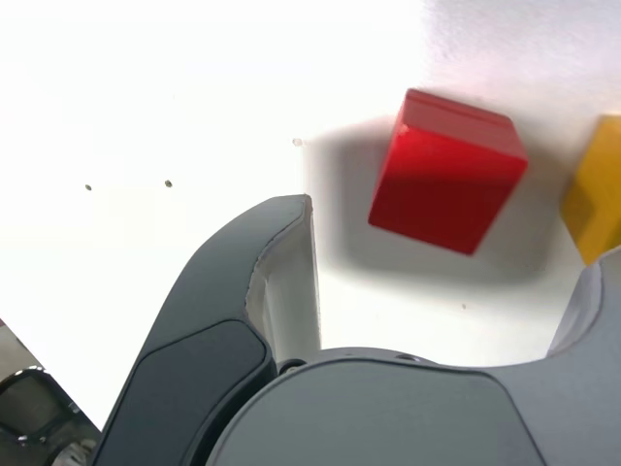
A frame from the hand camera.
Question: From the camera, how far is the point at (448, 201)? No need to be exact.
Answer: approx. 0.13 m

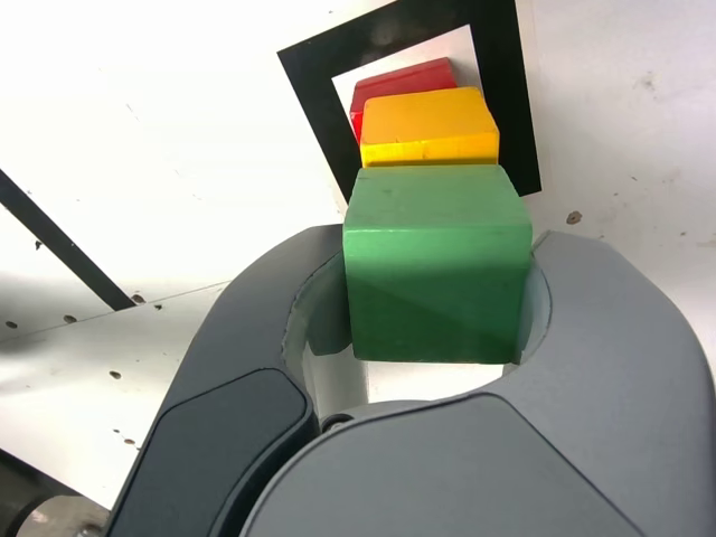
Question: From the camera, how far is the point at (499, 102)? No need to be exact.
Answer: approx. 0.19 m

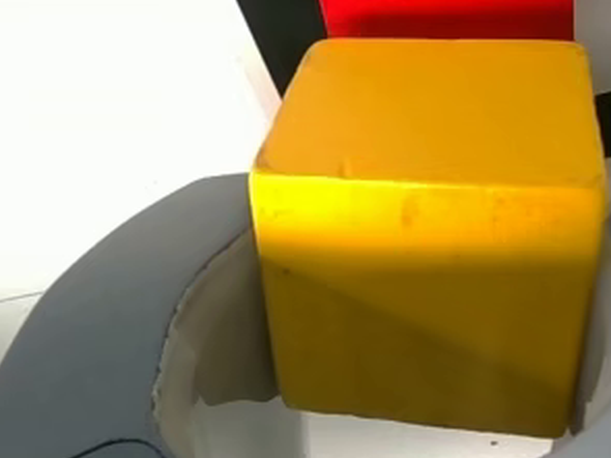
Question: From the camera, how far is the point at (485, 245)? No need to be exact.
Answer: approx. 0.09 m

